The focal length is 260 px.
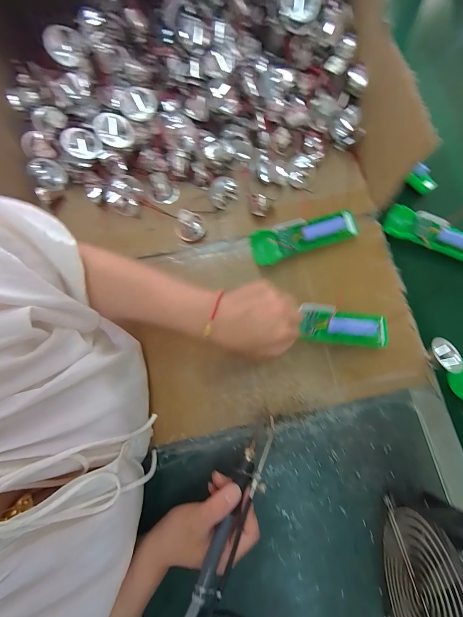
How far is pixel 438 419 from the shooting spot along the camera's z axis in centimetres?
31.4

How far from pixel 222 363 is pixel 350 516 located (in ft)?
0.808

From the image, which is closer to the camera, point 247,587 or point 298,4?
point 247,587

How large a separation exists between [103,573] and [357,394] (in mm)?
324

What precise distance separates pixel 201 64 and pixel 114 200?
21.6 cm

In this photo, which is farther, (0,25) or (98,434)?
(0,25)

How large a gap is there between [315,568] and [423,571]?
4.83 inches

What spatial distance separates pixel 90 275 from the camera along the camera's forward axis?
0.288m

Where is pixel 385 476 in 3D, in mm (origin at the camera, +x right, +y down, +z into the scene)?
(195, 214, 300)

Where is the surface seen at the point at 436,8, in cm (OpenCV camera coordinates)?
(63.5, -91.1, 84.8)

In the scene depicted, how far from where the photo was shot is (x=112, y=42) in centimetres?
38.9

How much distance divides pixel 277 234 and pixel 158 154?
210 millimetres

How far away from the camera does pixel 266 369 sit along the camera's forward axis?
35.8 cm

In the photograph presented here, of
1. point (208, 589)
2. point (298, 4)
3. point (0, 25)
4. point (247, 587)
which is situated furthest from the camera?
point (0, 25)

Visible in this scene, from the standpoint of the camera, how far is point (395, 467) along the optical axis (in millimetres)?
303

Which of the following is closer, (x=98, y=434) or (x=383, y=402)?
(x=98, y=434)

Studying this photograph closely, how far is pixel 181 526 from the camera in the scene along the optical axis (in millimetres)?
251

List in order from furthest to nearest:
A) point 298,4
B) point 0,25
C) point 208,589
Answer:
point 0,25 > point 298,4 > point 208,589

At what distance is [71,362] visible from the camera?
0.776ft

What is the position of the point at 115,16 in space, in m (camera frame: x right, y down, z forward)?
(-0.148, -0.376, 0.395)

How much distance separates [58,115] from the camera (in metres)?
0.391

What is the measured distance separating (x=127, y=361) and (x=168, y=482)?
16.1 cm

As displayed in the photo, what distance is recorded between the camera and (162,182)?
0.412m
